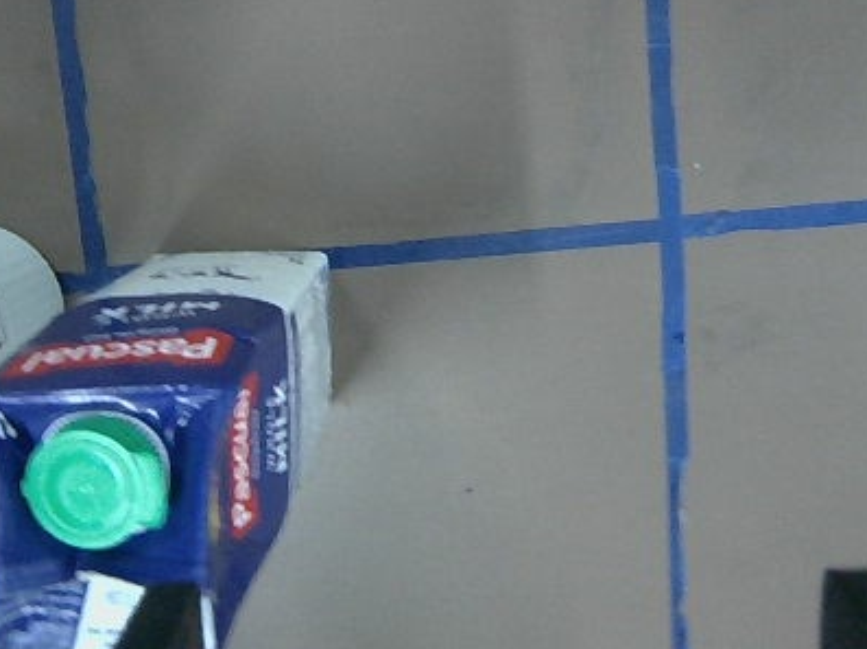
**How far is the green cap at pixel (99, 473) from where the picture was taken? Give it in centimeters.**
Around 24 centimeters.

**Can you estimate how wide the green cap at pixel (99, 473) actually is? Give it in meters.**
Around 0.03 meters.

